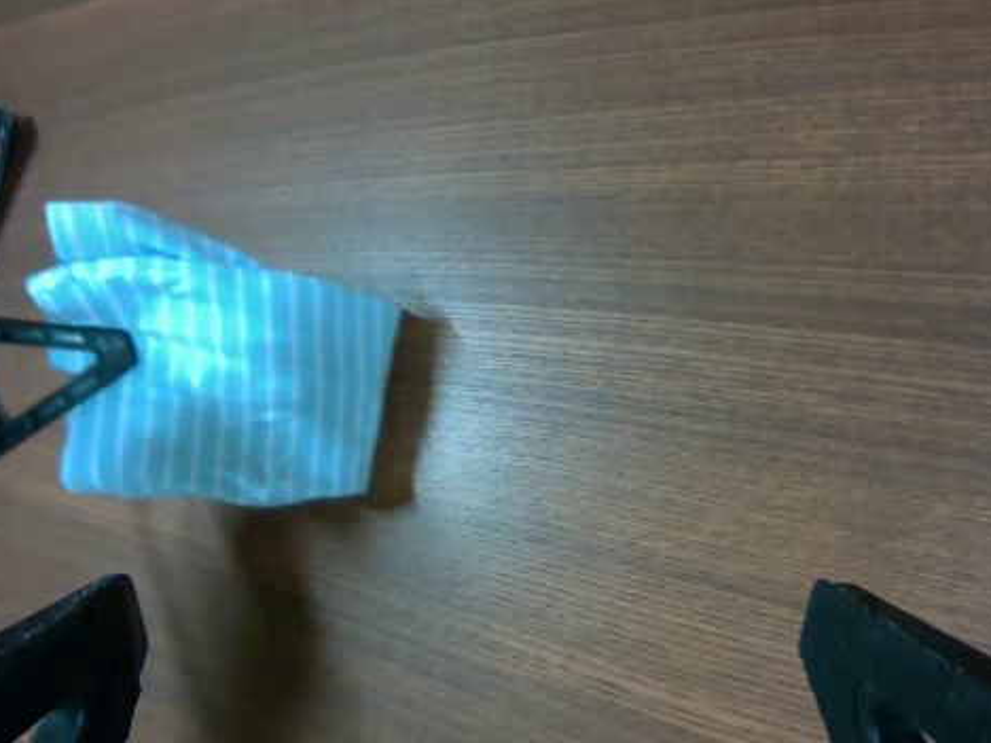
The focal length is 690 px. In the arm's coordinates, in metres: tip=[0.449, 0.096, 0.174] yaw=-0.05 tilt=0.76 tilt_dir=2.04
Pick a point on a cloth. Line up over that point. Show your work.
Cloth: at (238, 422)
Spot straight below the gripper: (698, 549)
Gap right in the image ≈ -0.177 m
Gap up in the image ≈ 0.049 m
Image right, in the arm's axes = (cos(yaw), sin(yaw)) = (cos(-0.05), sin(-0.05)) = (0.999, -0.050)
Image up, in the arm's axes = (-sin(yaw), cos(yaw)) = (0.050, 0.999)
Move = gap right × image right + gap up × image up = -0.177 × (0.999, -0.050) + 0.049 × (0.050, 0.999) = (-0.174, 0.058) m
Goal = tip + move = (0.449, 0.096) + (-0.174, 0.058) = (0.275, 0.154) m
Distance to move = √((-0.174)² + 0.058²) = 0.183 m
Lined up already (within 0.02 m)? 0.183 ≥ 0.02, so no
